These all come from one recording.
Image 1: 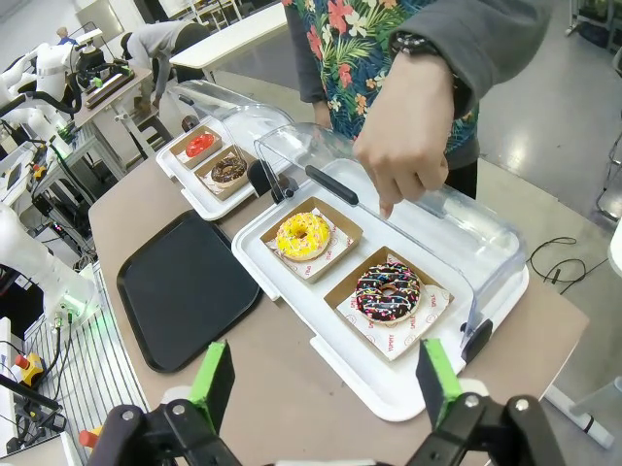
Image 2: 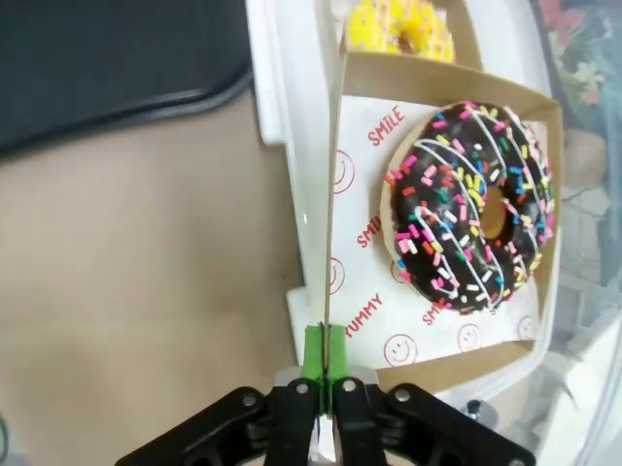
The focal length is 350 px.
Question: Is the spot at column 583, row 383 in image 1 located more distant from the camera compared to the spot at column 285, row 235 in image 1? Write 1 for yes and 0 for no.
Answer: 1

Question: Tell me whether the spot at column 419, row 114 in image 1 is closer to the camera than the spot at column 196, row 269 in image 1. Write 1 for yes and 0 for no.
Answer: 1

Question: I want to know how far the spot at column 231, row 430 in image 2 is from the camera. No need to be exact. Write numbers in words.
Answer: Nine centimetres

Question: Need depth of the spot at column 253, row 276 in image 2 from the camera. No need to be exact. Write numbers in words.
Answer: Twenty-three centimetres

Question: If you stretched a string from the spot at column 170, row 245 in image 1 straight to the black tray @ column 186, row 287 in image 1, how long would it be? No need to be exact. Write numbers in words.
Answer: Fifteen centimetres

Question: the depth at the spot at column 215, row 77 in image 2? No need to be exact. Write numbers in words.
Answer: Twenty centimetres

